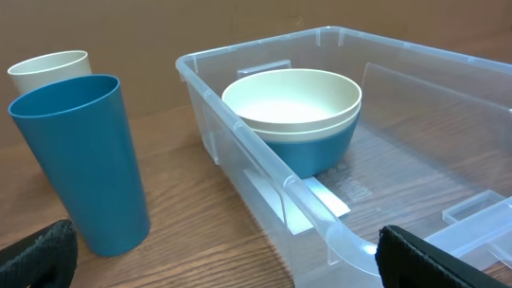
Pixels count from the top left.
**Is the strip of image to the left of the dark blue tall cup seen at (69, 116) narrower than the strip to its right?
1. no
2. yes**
2.

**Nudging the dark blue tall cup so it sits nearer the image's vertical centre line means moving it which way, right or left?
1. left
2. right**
2.

